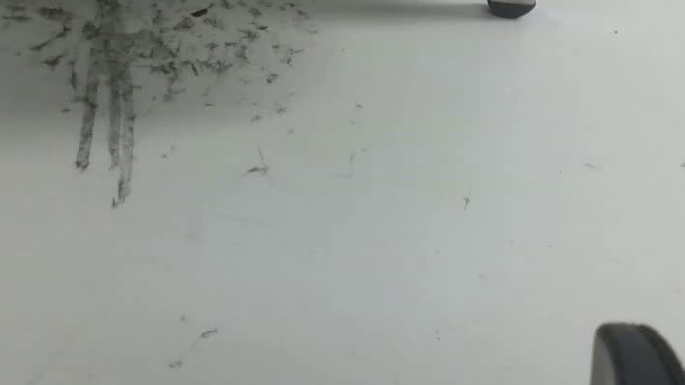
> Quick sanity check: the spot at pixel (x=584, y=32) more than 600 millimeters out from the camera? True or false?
False
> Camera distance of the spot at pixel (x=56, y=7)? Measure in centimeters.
36.9 centimeters from the camera.
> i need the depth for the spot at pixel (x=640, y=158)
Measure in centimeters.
Looks like 32.5 centimeters.
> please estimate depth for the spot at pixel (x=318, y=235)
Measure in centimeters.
About 28.7 centimeters from the camera.
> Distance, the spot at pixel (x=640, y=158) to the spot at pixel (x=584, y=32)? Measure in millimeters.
It's about 82 millimeters.
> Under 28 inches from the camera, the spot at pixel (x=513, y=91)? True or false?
True
